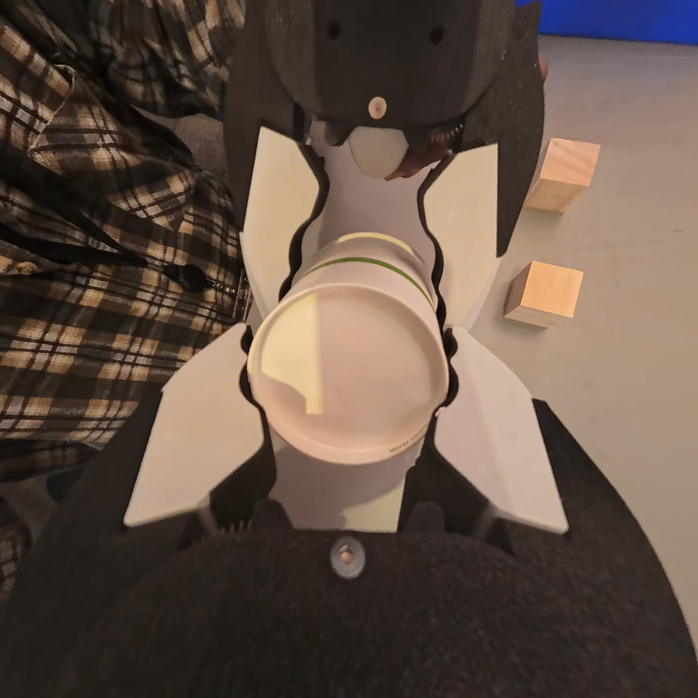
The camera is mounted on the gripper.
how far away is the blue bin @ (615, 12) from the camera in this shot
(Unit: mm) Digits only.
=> 276
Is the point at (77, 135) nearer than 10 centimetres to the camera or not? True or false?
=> false
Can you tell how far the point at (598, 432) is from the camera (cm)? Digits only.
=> 25.4
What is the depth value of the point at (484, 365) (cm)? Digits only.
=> 10.1
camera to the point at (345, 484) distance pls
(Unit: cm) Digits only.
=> 28.0
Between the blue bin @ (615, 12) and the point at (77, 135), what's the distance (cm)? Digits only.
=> 49.1
